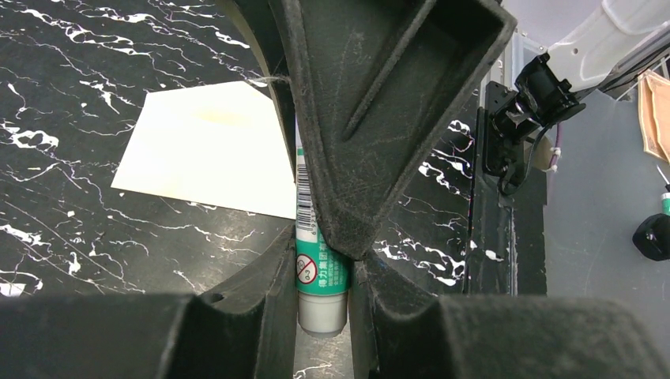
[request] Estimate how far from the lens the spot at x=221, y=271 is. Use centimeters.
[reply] around 36 centimeters
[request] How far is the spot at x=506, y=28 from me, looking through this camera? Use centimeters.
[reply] around 9 centimeters
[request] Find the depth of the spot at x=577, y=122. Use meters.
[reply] around 0.64 meters
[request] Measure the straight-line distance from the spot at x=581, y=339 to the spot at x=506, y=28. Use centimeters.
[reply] around 9 centimeters
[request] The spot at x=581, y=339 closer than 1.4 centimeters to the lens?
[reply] no
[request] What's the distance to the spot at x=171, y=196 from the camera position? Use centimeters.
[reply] around 38 centimeters
